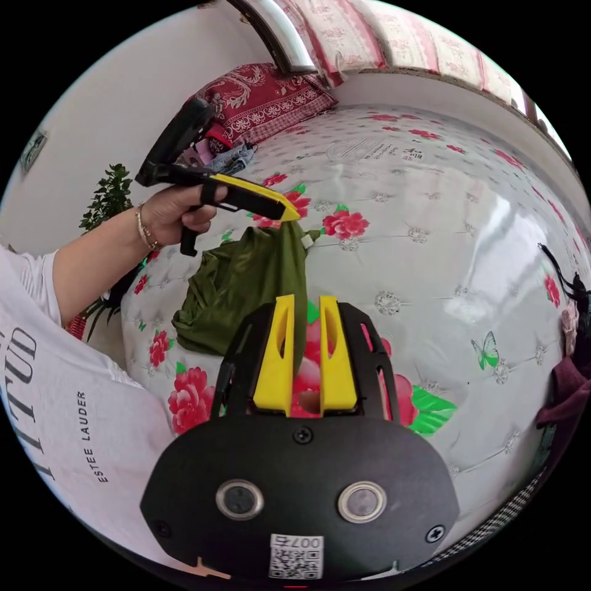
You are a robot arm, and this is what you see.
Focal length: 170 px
Any flowered bed cover in view? Answer yes or no.

yes

distance from camera to the shirt at 246,283? Use a full sentence. Answer absent if you can't see it.

The estimated depth of the shirt at 246,283 from the camera is 0.352 m.

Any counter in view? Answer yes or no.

no

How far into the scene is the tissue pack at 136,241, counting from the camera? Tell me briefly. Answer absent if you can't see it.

absent

Please determine whether pixel 417,359 is closer to the camera than pixel 403,213. Answer yes or no.

yes

